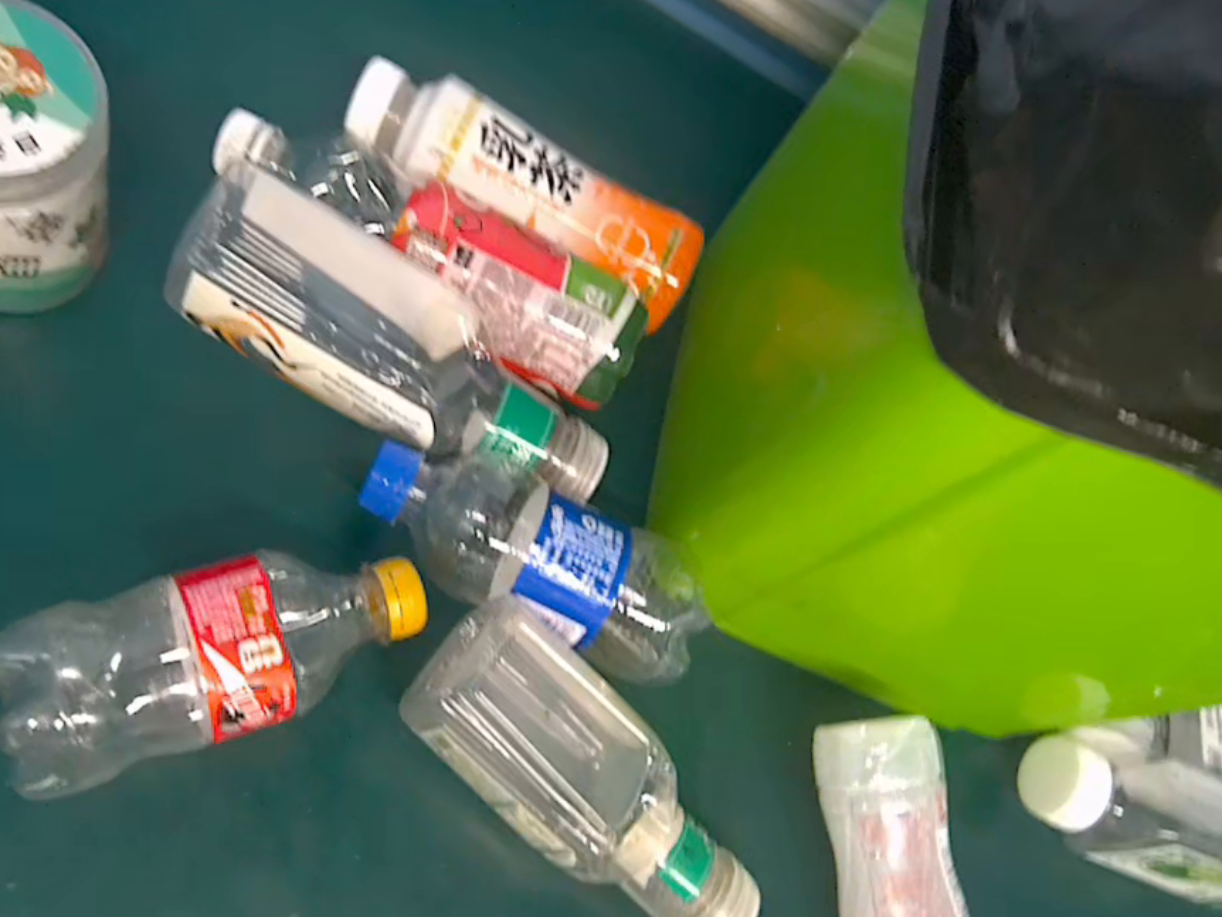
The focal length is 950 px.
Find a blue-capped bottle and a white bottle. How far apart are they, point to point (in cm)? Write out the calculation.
Blue-capped bottle: at (499, 530), depth ~ 38.9 cm
White bottle: at (878, 761), depth ~ 39.9 cm
Gap across the image ~ 18.3 cm
Depth gap = 39.9 - 38.9 = 1.0 cm
Total distance = sqrt(gap across the image**2 + depth gap**2) = sqrt(18.3**2 + 1.0**2) = 18.3 cm
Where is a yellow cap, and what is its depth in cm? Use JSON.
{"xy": [406, 601], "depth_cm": 37.3}
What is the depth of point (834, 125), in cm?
40.2
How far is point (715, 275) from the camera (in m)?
0.49
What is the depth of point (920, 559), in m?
0.36
